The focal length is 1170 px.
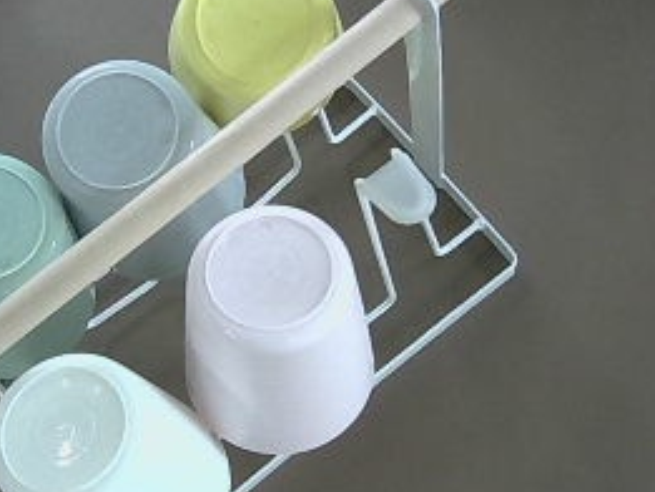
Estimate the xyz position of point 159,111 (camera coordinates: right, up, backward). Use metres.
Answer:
(-0.060, 0.047, -0.414)

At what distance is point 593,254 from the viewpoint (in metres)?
0.551

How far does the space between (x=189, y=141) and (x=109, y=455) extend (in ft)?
0.374

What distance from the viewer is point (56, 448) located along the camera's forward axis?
1.242ft

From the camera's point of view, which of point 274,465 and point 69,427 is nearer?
point 69,427

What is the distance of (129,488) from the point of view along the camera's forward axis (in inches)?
14.94

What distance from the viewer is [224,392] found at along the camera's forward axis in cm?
41.8

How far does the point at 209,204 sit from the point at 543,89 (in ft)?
0.700

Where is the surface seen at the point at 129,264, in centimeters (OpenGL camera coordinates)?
(-7.9, -0.8, -46.4)

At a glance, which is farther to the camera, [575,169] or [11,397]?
[575,169]

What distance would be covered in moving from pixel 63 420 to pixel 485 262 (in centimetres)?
24.1

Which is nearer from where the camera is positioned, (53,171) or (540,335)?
(53,171)

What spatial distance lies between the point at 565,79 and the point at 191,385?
25.7 centimetres

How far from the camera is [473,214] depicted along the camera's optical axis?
0.556 m

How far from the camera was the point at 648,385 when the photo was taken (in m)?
0.531

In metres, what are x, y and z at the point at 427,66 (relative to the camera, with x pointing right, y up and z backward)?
(0.039, 0.069, -0.454)

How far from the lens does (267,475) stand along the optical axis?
53.1cm

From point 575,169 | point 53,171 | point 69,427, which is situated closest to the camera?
point 69,427

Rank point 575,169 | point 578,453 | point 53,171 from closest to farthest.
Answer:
point 53,171, point 578,453, point 575,169

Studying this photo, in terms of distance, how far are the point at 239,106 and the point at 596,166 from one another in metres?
0.206

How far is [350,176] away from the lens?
1.876 feet

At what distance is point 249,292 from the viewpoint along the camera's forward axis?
15.40 inches
